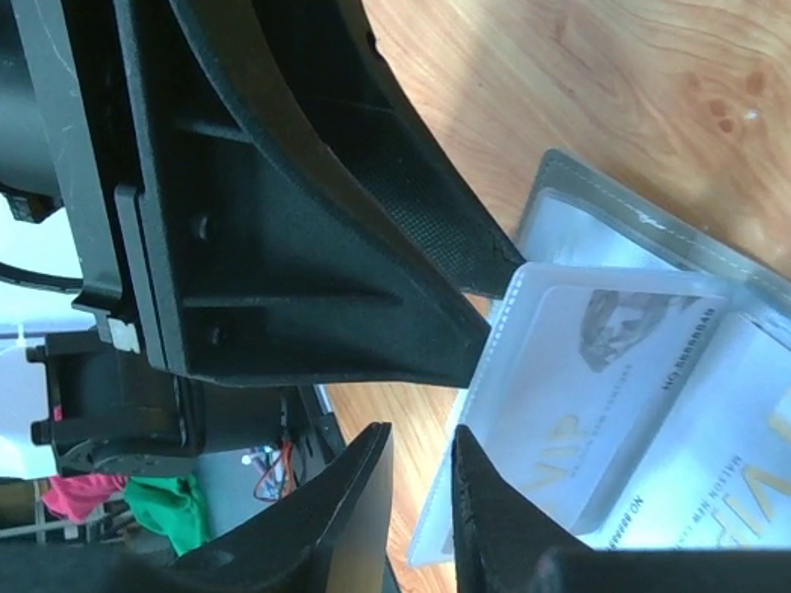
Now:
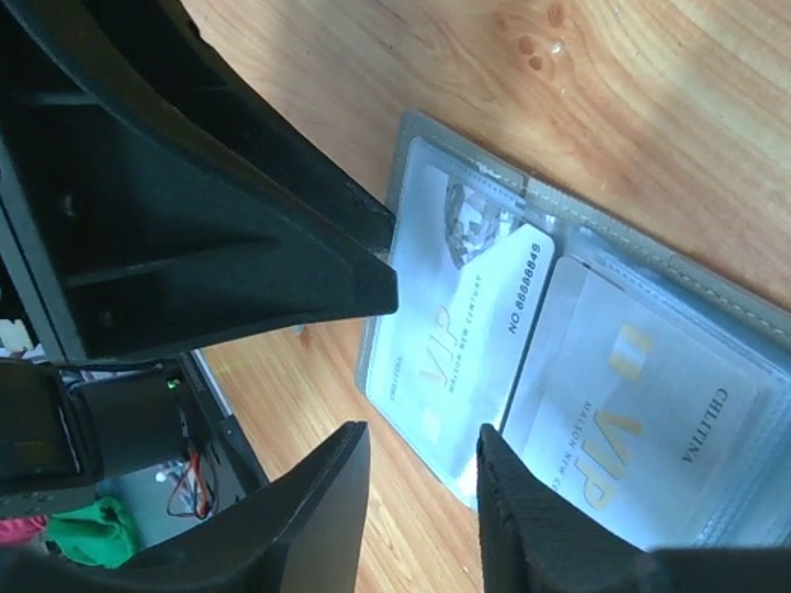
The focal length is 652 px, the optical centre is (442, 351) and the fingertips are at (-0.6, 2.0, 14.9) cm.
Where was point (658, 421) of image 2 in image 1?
out of view
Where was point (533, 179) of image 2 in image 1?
[702, 234]
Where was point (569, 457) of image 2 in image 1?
[707, 507]
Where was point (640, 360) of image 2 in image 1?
out of view
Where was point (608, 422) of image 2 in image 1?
[758, 479]
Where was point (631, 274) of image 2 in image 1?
out of view
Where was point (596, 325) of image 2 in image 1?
[759, 384]
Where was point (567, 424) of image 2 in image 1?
[710, 474]
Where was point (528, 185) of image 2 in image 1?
[696, 239]
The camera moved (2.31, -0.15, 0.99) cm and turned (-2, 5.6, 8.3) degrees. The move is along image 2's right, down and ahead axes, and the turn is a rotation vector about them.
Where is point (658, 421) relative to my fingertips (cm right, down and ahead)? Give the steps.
Match in image 1: out of view, so can't triangulate
Estimated depth ≈ 13.4 cm
Right of the camera = (x - centre x) * depth / focal length = (658 - 442) * 13.4 / 652 = 4.4 cm
Down from the camera = (y - centre y) * depth / focal length = (421 - 351) * 13.4 / 652 = 1.4 cm
From the fingertips = (right, down, depth) - fingertips = (4.4, 1.4, 13.4) - (-0.6, 2.0, 14.9) = (5.0, -0.6, -1.5) cm
Between the fingers? no
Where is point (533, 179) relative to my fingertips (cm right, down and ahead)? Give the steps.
Match in image 1: (702, 234)
Lens distortion: small
Without the rotation = (702, 234) rotated by (2, -5.6, -8.3) degrees = (612, 184)
Parallax in x = 612 - 533 = 79 px
Pixels from centre = 612 - 442 = 170 px
Depth = (focal length * move right - pixels from centre * move ahead) / parallax = (652 * 2.31 - 170 * 0.99) / 79 = (1506.12 - 168.3) / 79 = 1337.82 / 79 = 16.9 cm
Right of the camera = (x - centre x) * depth / focal length = (533 - 442) * 16.9 / 652 = 2.4 cm
Down from the camera = (y - centre y) * depth / focal length = (179 - 351) * 16.9 / 652 = -4.5 cm
From the fingertips = (right, down, depth) - fingertips = (2.4, -4.5, 16.9) - (-0.6, 2.0, 14.9) = (3.0, -6.5, 2.0) cm
Between the fingers? no
